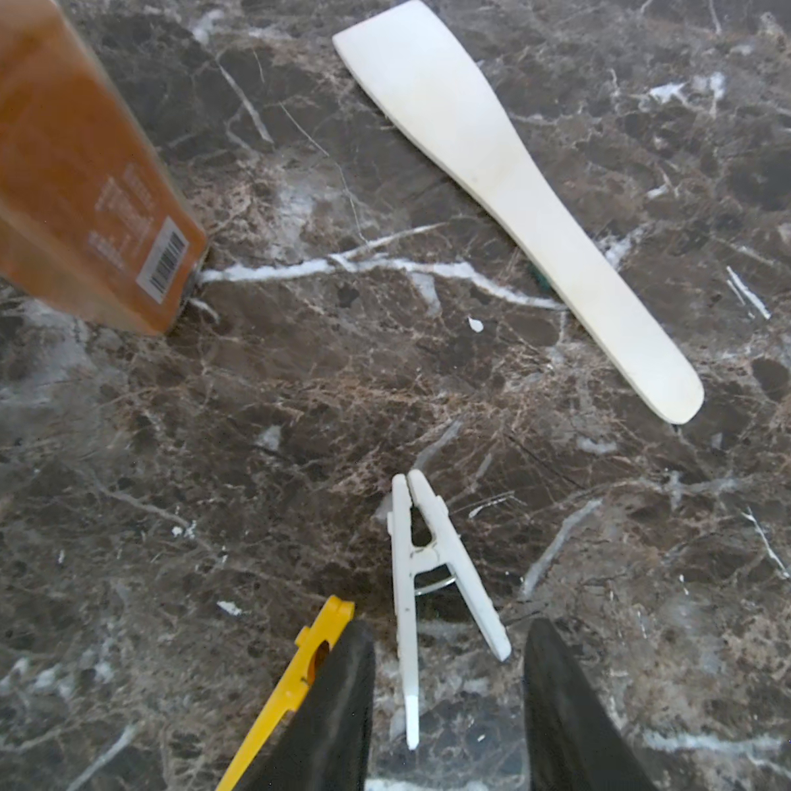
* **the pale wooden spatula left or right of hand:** left
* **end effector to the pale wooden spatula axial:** 6.8 in
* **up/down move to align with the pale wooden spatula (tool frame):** 4.8 in up
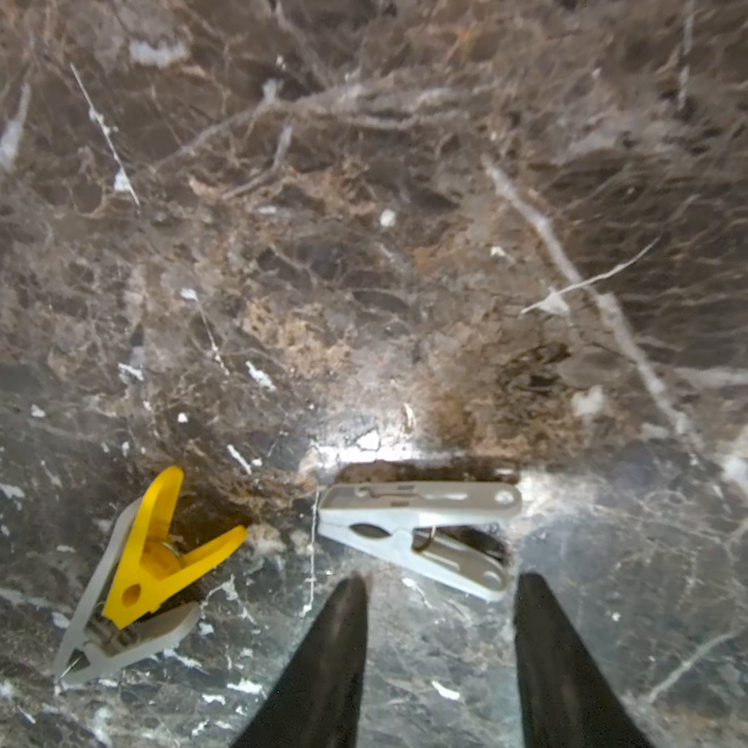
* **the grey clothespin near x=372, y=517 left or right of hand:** left
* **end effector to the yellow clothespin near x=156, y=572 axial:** 1.3 in
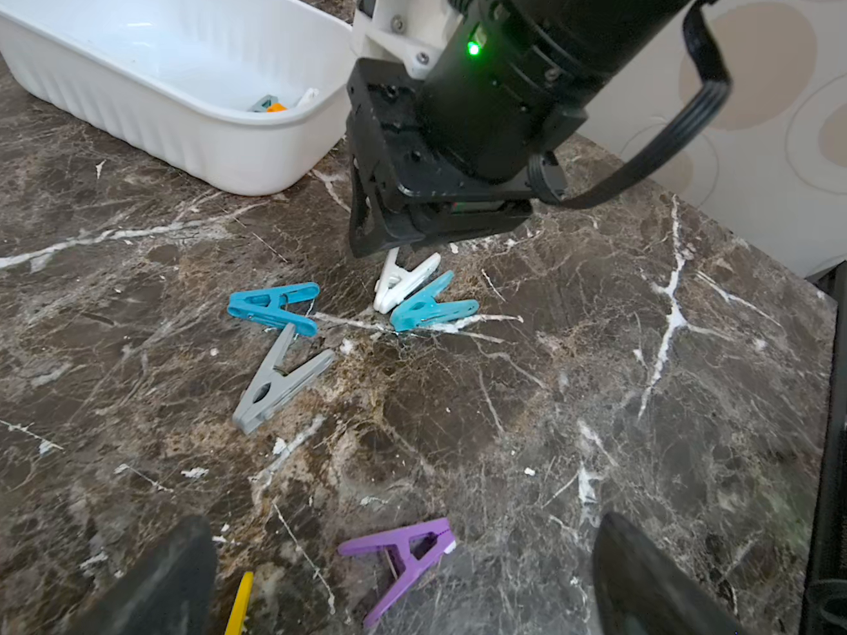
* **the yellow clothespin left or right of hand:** left
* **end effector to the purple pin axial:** 2.2 in
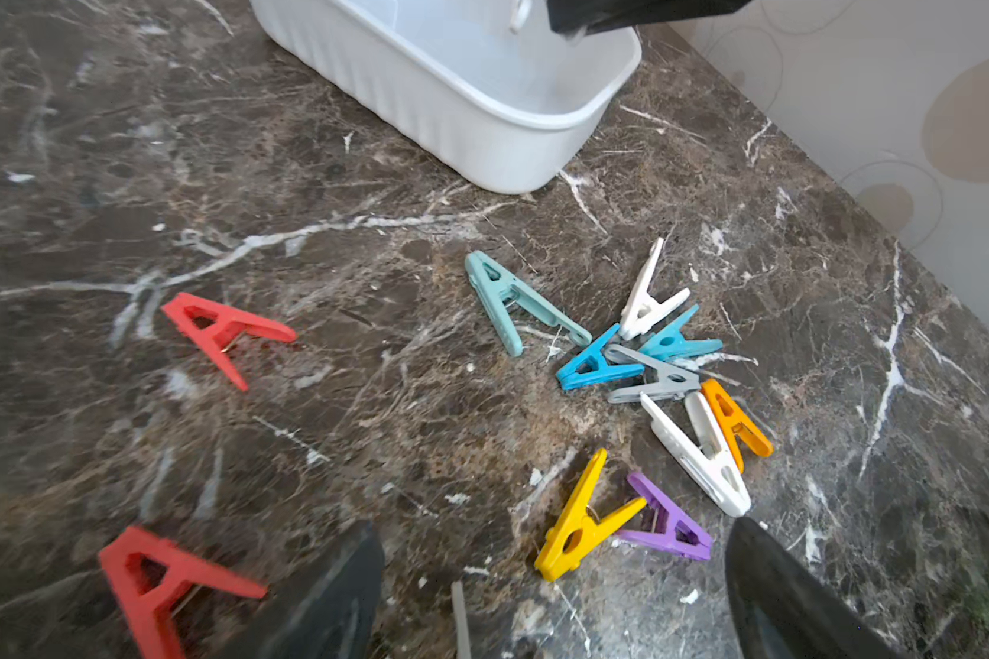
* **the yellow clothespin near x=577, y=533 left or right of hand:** right
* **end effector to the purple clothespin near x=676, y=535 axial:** 2.6 in
